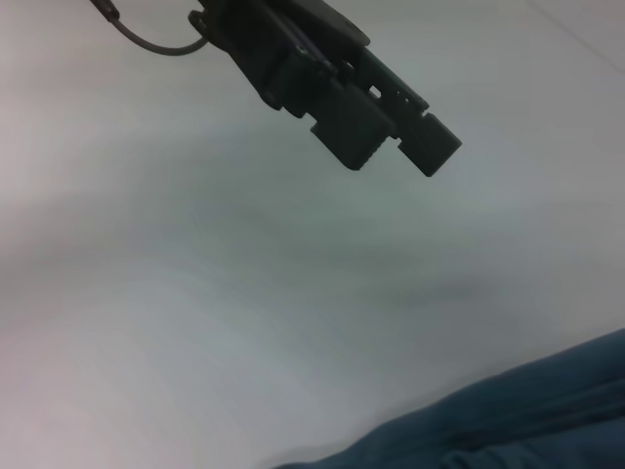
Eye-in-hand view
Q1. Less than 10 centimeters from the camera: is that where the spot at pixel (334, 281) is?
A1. nope

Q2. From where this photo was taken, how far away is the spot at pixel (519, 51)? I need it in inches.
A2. It's 21.6 inches away.

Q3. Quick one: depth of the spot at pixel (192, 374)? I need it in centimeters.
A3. Depth: 26.9 centimeters.

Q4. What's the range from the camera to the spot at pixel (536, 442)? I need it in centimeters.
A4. Around 25.4 centimeters.

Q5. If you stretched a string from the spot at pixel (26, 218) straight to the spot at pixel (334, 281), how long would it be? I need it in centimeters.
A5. My estimate is 17.9 centimeters.

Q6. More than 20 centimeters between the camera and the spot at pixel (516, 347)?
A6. yep

